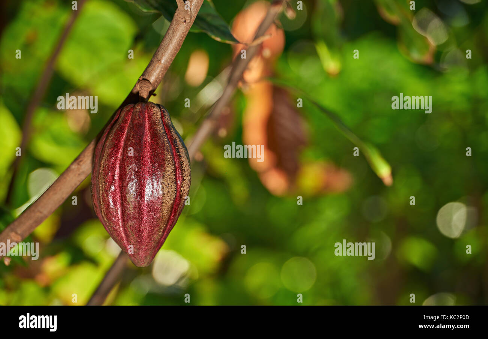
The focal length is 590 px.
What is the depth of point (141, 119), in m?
0.594
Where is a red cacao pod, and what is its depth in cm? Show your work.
Position in the image: (139, 178)
Edges: (136, 265), (142, 102)
Span in pixels = sqrt((142 - 136)**2 + (265 - 102)**2) = 163 px
True span ~ 16.5 cm
Distance = focal length * true span / span in pixels = 590 * 16.5 / 163 = 59.7 cm
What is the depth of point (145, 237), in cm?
60.3
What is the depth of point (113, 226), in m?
0.602
